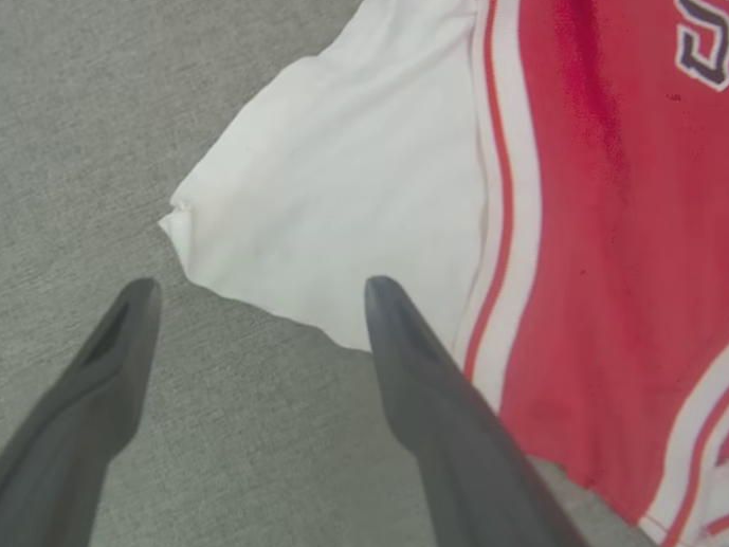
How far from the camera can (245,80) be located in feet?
0.65

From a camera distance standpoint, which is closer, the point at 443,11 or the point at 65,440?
the point at 65,440

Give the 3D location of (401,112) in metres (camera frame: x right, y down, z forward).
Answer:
(0.013, -0.060, 0.195)

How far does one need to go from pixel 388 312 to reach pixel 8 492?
63mm

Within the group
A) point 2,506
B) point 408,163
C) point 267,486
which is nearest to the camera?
point 2,506

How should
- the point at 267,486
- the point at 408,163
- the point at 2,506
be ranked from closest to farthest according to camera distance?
the point at 2,506, the point at 267,486, the point at 408,163

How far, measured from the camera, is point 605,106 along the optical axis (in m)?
0.20

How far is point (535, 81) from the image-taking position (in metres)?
0.20

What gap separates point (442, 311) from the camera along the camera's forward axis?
0.19 m

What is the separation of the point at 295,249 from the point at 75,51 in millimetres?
126

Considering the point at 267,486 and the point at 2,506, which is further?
the point at 267,486

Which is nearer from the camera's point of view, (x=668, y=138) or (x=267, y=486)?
(x=267, y=486)

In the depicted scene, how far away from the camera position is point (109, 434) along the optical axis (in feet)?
0.25

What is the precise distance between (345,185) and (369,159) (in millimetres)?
13

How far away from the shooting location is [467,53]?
202 millimetres

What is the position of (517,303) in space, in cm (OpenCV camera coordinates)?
(5.1, 1.0, 18.8)

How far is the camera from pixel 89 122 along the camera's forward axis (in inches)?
7.39

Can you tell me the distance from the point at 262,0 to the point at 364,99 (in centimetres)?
6.5

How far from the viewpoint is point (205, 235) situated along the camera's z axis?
0.594ft

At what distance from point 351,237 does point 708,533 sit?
152 mm

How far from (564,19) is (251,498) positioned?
8.19 inches

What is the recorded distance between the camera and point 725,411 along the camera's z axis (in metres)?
0.18

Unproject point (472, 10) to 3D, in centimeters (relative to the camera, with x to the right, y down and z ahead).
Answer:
(4.2, -10.3, 20.7)
